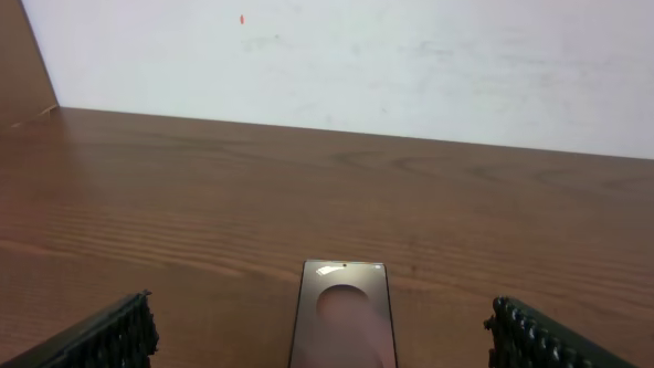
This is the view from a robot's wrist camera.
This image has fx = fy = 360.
(1) How much distance separates the camera from pixel x=653, y=302?
Solution: 12.7 in
(2) How much distance separates the camera from pixel x=381, y=253?
Solution: 14.2 in
(3) How much distance separates the camera from pixel x=267, y=256?
Solution: 13.7 in
(4) How much distance separates the camera from pixel x=159, y=64?
Solution: 23.1 in
(5) How much distance separates the camera from pixel x=194, y=11?
Solution: 21.4 in
(6) How much distance separates the camera from pixel x=329, y=293?
Solution: 12.3 in
(7) I want to know how far pixel x=563, y=329 is from the camera.
Solution: 2.9 in
